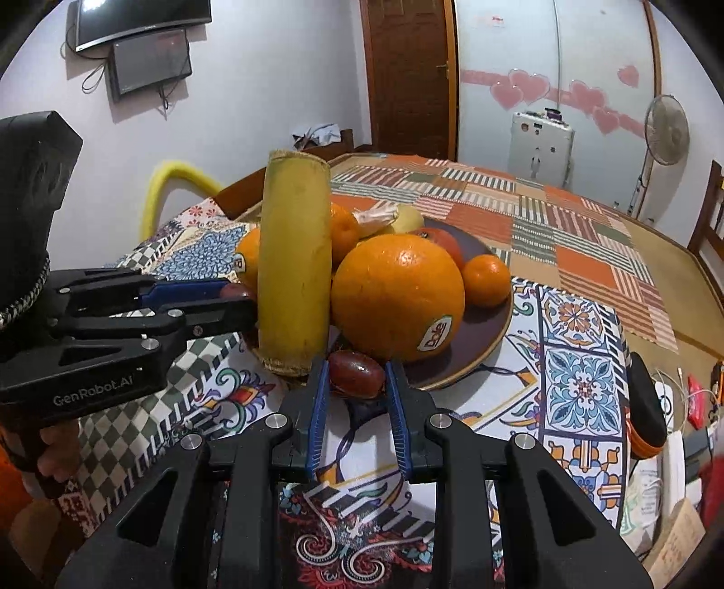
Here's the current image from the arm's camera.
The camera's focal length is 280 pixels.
[request] Distance from camera: which is greater, the patchwork cloth seen at 551,236 or the brown plate?
[reply] the patchwork cloth
[request] how wide would u say the long yellow-green fruit seen at 295,246 is
I need it in mm.
[reply] 35 millimeters
[request] Camera-to-long yellow-green fruit seen at 295,246 range? I need it in mm.
[reply] 122 millimeters
